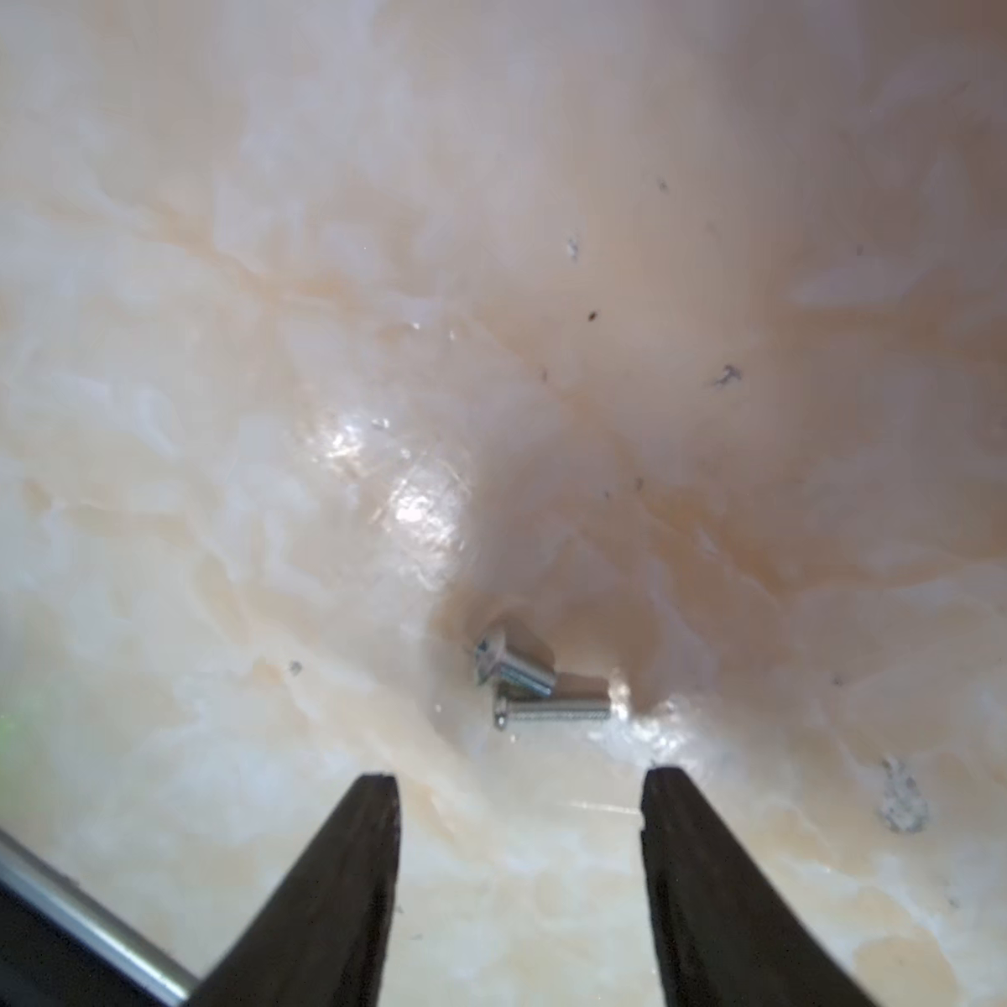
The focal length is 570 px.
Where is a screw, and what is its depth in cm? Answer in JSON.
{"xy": [499, 662], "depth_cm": 11.0}
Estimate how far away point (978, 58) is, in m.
0.077
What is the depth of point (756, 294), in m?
0.088
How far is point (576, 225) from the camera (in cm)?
8.8
